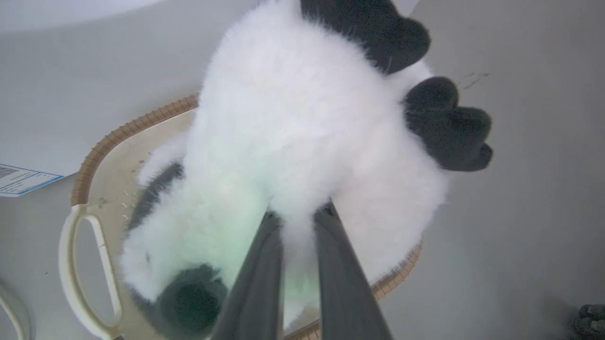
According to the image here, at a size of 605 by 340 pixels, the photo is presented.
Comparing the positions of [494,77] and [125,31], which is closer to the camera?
[125,31]

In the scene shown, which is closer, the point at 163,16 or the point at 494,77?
the point at 163,16

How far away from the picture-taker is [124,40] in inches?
9.05

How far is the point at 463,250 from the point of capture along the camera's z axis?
409 millimetres

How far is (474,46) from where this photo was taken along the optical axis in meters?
0.529

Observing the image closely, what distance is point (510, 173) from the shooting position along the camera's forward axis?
463 millimetres

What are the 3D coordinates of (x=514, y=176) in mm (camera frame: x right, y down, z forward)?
(440, -4, 461)

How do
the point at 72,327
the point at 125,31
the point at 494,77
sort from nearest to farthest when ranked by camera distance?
1. the point at 125,31
2. the point at 72,327
3. the point at 494,77

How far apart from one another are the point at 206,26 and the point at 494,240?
1.859 ft

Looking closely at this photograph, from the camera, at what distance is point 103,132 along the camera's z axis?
347mm

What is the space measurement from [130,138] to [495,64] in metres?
0.745

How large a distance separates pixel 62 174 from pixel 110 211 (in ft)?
0.841

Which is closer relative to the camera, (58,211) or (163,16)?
(163,16)

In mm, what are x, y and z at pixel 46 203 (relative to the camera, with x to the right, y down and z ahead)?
(-420, 42, 365)

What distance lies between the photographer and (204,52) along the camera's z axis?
27.9 centimetres

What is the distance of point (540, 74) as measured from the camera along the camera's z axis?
536 millimetres

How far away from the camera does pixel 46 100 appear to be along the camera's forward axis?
260 millimetres

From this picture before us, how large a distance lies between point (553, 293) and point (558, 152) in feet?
1.007

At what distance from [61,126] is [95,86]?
0.331ft

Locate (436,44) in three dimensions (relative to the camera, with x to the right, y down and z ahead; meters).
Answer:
(0.306, -0.304, 0.512)

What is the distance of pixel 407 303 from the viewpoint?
0.375 metres

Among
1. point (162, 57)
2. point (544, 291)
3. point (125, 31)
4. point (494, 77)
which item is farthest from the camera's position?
point (494, 77)

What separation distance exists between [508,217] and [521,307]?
6.27 inches
